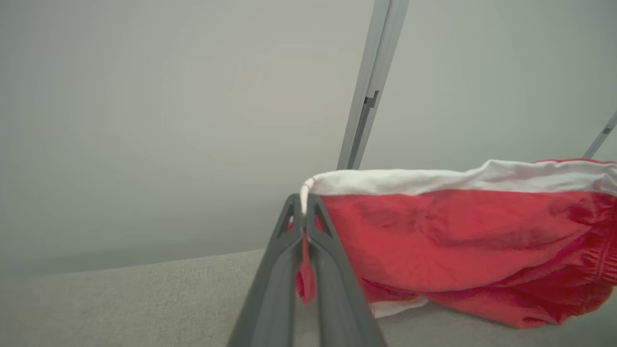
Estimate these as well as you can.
[request] how far behind the surface at (165, 33), depth-wise, is the surface at (465, 17)?
[reply] Around 126 millimetres, I think.
[request] The plain pale wall at (145, 97) is less than 200 millimetres from camera, true? Yes or no?
[reply] No.
[request] Measure how far the surface at (525, 134) and the plain pale wall at (145, 97) are from each other.
[reply] Around 975 millimetres, point to point.
[request] At what distance from the camera does the surface at (166, 119) appear?
[reply] The camera is 386 millimetres from the surface at (166, 119).
[request] How far does the camera sit from the surface at (257, 105)?
[reply] It's about 421 millimetres away.
[request] Does the surface at (64, 193) appear closer to the camera than the surface at (525, 134) in this picture? Yes or no?
[reply] Yes.
[request] What depth would a depth sensor at the camera report for the surface at (125, 288)?
[reply] Depth: 211 millimetres.
[request] From the surface at (64, 193), how far is the surface at (165, 33)?
[reply] That's roughly 326 millimetres.
